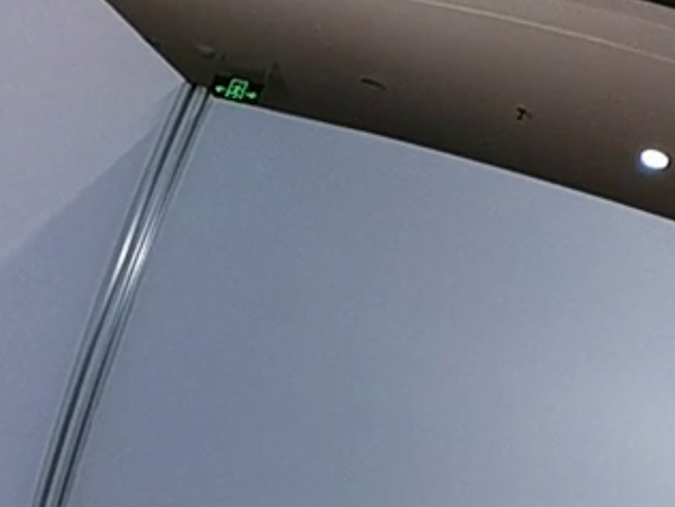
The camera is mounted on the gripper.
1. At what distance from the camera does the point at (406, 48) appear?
291.4 cm
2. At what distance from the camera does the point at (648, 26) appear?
216.9 cm
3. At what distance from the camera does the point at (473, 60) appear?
281.3 cm
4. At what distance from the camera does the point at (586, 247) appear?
71.3 cm
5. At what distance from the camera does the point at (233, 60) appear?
362.2 cm
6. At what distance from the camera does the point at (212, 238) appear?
83.8 cm
